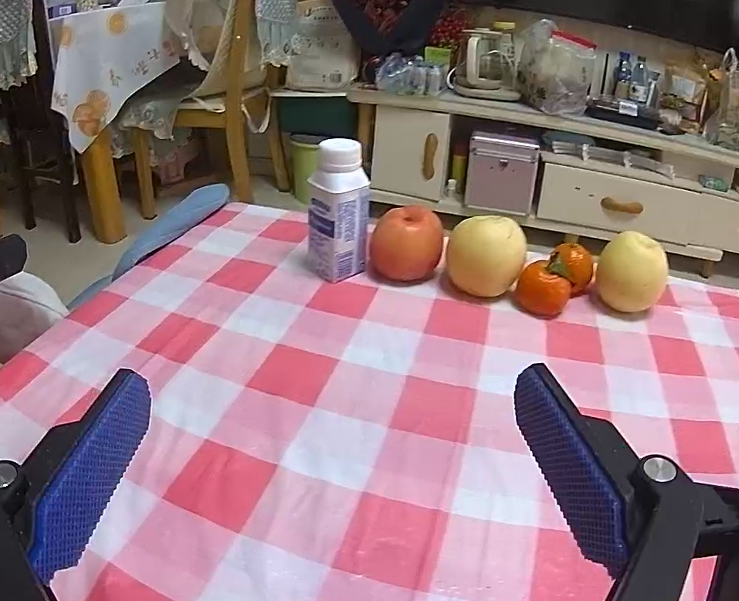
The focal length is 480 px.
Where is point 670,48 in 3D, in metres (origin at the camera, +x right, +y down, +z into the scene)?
(1.091, -0.838, 1.255)

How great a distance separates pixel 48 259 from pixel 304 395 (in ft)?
4.732

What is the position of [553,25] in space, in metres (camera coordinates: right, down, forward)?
(0.587, -0.824, 1.209)

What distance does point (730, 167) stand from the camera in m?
1.192

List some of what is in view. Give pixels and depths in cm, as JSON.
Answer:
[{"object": "checked table", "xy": [411, 427], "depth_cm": 32.5}, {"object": "fruit", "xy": [407, 243], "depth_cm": 45.4}]

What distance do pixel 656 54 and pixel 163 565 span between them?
1.843 meters

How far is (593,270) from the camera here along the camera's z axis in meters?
0.461

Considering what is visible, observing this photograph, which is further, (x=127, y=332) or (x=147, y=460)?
(x=127, y=332)

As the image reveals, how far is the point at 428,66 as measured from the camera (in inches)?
52.05

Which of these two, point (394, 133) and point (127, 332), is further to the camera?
point (394, 133)

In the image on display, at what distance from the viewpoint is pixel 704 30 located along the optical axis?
3.759 feet

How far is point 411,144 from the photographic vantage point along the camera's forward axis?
145.4 cm

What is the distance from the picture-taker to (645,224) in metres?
1.339

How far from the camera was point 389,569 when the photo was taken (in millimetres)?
235

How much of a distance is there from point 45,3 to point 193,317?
1.263 metres

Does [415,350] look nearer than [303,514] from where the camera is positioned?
No

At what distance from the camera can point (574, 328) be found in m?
0.423

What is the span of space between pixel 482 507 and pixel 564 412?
0.684 feet
